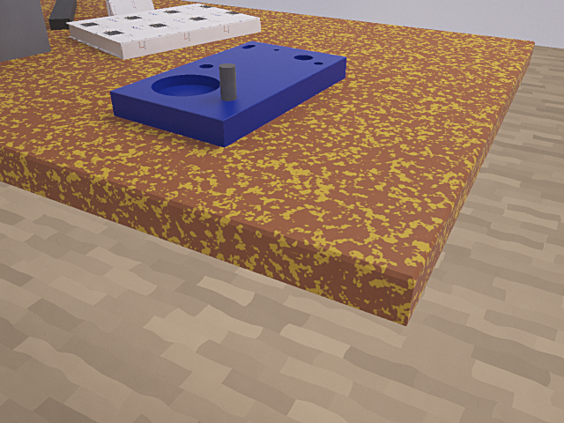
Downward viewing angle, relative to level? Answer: 32°
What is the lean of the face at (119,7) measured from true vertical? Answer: 11°
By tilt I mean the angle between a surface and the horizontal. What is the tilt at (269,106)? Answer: 90°
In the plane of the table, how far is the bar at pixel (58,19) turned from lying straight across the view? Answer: 73°
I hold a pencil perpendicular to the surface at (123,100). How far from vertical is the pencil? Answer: 90°
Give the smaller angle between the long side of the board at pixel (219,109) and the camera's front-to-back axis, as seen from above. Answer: 32°
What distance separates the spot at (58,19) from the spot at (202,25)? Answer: 186 millimeters
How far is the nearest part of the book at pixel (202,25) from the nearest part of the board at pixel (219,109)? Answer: 89 millimeters
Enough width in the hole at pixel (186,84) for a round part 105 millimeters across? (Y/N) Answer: N
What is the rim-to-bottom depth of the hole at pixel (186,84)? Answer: 8 millimeters
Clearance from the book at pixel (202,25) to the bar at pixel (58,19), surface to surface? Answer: 37 millimeters
